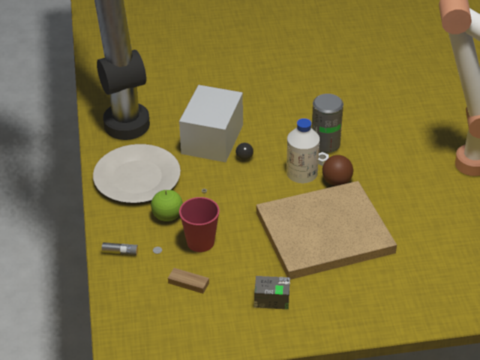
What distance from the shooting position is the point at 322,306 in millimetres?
1982

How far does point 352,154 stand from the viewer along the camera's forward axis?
7.566 feet

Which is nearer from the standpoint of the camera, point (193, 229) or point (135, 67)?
point (193, 229)

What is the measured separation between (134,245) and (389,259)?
508 mm

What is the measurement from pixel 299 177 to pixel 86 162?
1.544ft

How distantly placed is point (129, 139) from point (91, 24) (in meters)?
0.485

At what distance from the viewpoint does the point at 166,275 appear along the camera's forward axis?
6.704ft

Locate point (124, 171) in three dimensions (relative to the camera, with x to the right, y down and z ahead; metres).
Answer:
(-0.252, -0.019, 2.264)

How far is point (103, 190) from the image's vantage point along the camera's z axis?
2.203 metres

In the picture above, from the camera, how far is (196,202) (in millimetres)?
2082

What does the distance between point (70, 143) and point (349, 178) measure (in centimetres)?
152.1

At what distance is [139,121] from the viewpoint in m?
2.342

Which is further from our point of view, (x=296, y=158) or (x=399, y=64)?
(x=399, y=64)

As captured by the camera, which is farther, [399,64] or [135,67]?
[399,64]

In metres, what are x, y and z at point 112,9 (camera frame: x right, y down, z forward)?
(-0.266, -0.355, 2.173)

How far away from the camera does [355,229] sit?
209.8cm

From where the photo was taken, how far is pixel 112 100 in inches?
90.80
